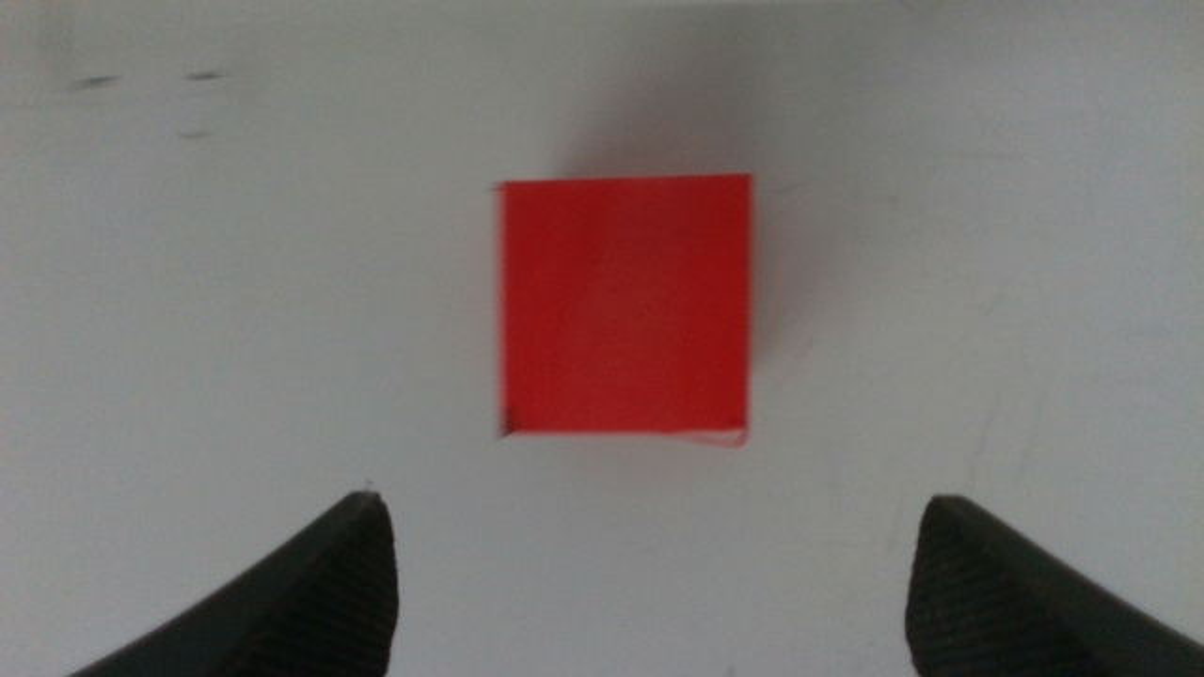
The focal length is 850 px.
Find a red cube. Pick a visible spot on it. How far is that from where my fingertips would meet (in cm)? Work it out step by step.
Where the fingertips would meet: pixel (649, 563), depth ≈ 11.9 cm
Red cube: pixel (625, 247), depth ≈ 16.7 cm
Ahead = object depth − fingertip depth = 16.7 − 11.9 = 4.8 cm
Right of the fingertips ≈ -0.2 cm
Down from the fingertips ≈ -4.9 cm
Distance = √(ahead² + right² + down²) = √(4.8² + (-0.2)² + (-4.9)²) = 6.9 cm
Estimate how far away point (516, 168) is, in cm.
21.7
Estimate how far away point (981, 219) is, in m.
0.212
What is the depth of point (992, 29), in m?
0.208
